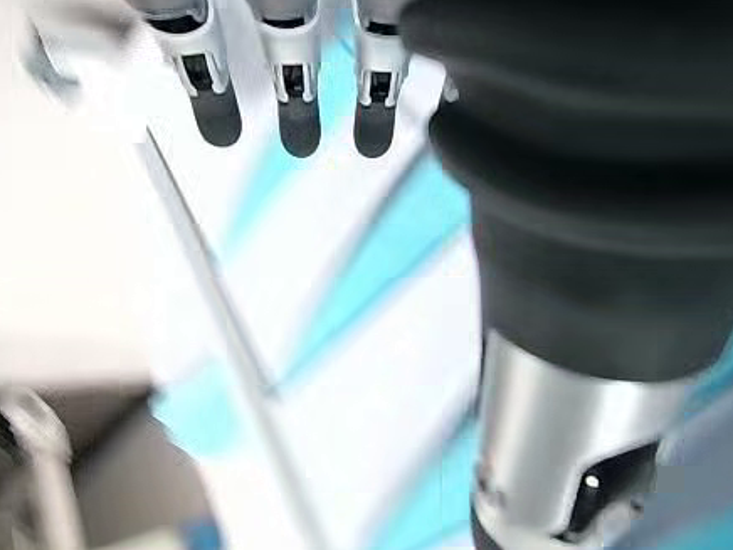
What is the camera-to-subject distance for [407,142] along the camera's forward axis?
0.932ft

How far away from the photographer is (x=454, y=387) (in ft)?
0.814

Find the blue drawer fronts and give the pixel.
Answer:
[358, 256]

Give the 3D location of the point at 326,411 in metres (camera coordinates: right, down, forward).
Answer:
(-0.024, 0.079, 0.293)

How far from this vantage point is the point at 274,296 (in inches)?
13.19

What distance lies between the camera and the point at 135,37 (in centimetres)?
52.3

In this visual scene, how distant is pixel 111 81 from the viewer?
1.744ft

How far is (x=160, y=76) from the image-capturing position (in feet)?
1.545

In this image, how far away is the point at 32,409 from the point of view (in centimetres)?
117.9

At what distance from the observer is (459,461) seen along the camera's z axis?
240 mm

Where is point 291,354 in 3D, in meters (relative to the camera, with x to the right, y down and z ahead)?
(-0.048, 0.050, 0.318)
